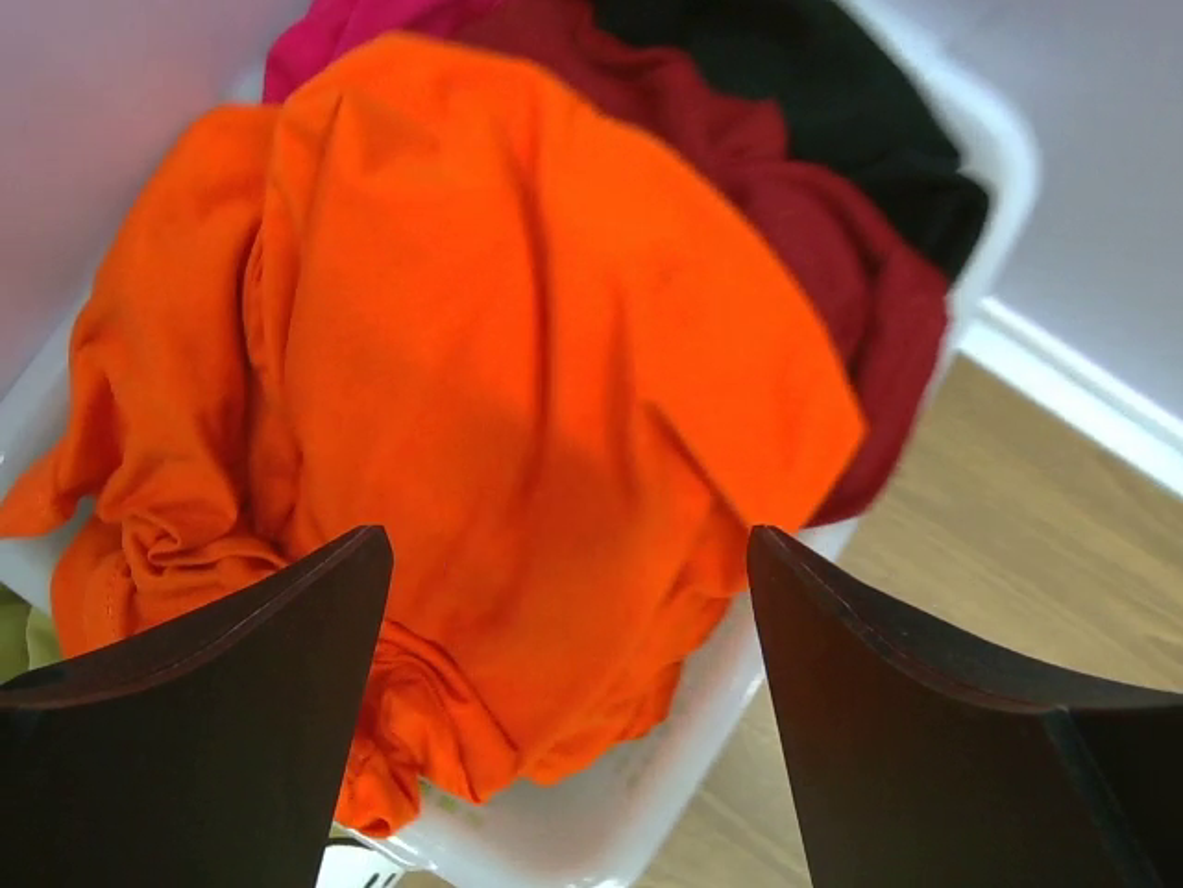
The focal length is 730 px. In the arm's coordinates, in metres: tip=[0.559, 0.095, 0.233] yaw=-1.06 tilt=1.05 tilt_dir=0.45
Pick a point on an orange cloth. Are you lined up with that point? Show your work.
Orange cloth: at (426, 300)
Spot straight below the gripper: (551, 555)
Gap right in the picture ≈ -0.039 m
Gap up in the picture ≈ 0.074 m
Picture right, in the arm's axes = (cos(yaw), sin(yaw)) = (cos(-1.06), sin(-1.06)) = (0.489, -0.872)
Picture up, in the arm's axes = (-sin(yaw), cos(yaw)) = (0.872, 0.489)
Move = gap right × picture right + gap up × picture up = -0.039 × (0.489, -0.872) + 0.074 × (0.872, 0.489) = (0.045, 0.070) m
Target = tip + move = (0.559, 0.095) + (0.045, 0.070) = (0.604, 0.165) m
Distance to move = √(0.045² + 0.070²) = 0.083 m
Lined up (within 0.02 m)? 0.083 ≥ 0.02, so no
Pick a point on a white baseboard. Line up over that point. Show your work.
White baseboard: at (1012, 346)
Spot straight below the gripper: (551, 555)
Gap right in the picture ≈ 0.247 m
Gap up in the picture ≈ 0.114 m
Picture right, in the arm's axes = (cos(yaw), sin(yaw)) = (cos(-1.06), sin(-1.06)) = (0.489, -0.872)
Picture up, in the arm's axes = (-sin(yaw), cos(yaw)) = (0.872, 0.489)
Move = gap right × picture right + gap up × picture up = 0.247 × (0.489, -0.872) + 0.114 × (0.872, 0.489) = (0.220, -0.160) m
Target = tip + move = (0.559, 0.095) + (0.220, -0.160) = (0.779, -0.065) m
Distance to move = √(0.220² + (-0.160)²) = 0.272 m
Already lined up (within 0.02 m)? 0.272 ≥ 0.02, so no
